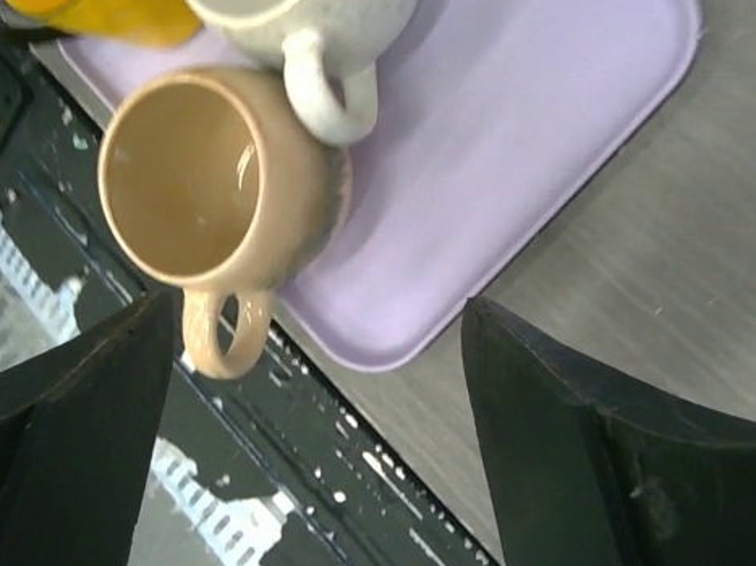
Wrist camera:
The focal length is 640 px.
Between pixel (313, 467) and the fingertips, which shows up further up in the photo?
the fingertips

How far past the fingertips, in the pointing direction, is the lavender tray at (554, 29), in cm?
15.5 cm

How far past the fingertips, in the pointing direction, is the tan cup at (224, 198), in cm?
13.1 cm

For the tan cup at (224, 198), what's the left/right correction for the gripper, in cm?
4.7 cm left

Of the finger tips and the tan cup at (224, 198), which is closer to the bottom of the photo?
the finger tips

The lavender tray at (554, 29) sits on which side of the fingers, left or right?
right

